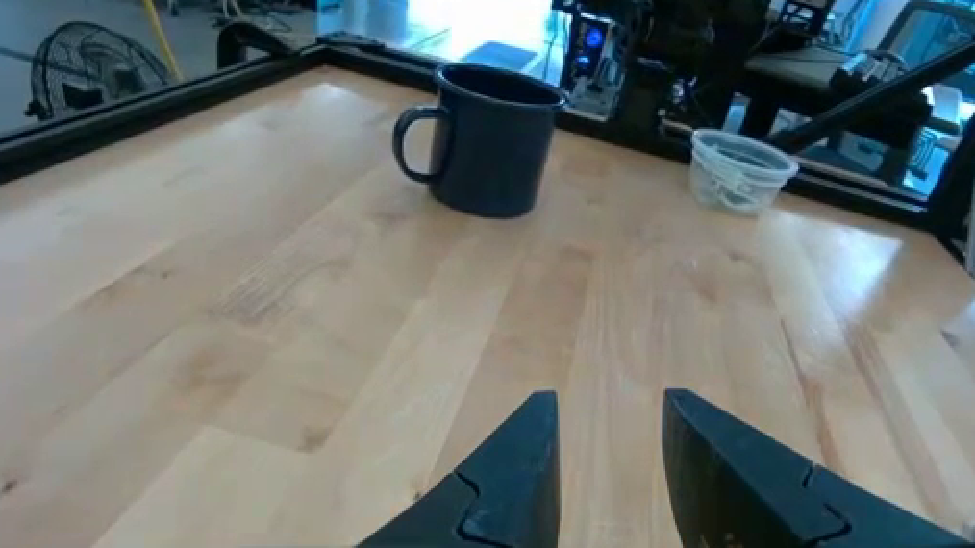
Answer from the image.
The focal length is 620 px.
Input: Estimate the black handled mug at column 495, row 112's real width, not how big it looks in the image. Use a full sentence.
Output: For the black handled mug at column 495, row 112, the width is 10.9 centimetres.
